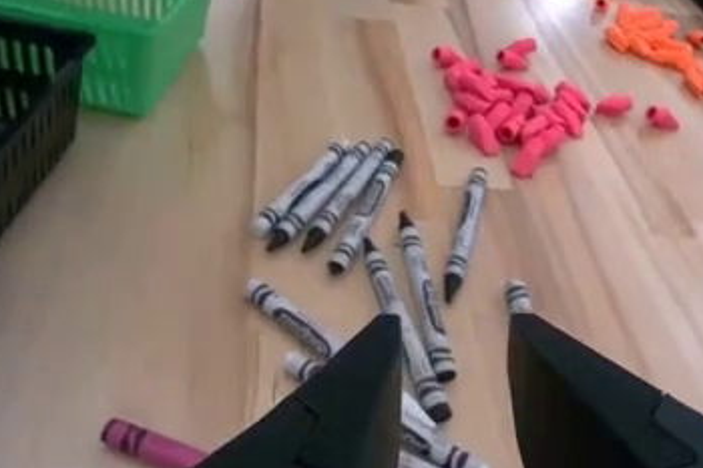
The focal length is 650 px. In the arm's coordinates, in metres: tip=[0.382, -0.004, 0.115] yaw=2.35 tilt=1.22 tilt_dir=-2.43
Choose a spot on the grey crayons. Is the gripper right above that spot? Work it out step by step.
Grey crayons: at (354, 189)
Spot straight below the gripper: below the image
Error right in the image ≈ -0.013 m
Error up in the image ≈ 0.175 m
Image right, in the arm's axes = (cos(yaw), sin(yaw)) = (cos(2.35), sin(2.35)) = (-0.703, 0.711)
Image up, in the arm's axes = (-sin(yaw), cos(yaw)) = (-0.711, -0.703)
Move = error right × image right + error up × image up = -0.013 × (-0.703, 0.711) + 0.175 × (-0.711, -0.703) = (-0.115, -0.132) m
Target = tip + move = (0.382, -0.004) + (-0.115, -0.132) = (0.267, -0.136) m
Distance to move = √((-0.115)² + (-0.132)²) = 0.175 m
Lined up (within 0.02 m)? 0.175 ≥ 0.02, so no
